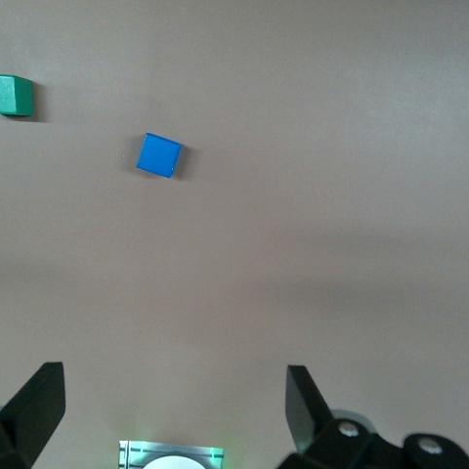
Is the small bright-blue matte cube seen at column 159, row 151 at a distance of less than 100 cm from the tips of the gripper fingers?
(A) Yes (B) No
A
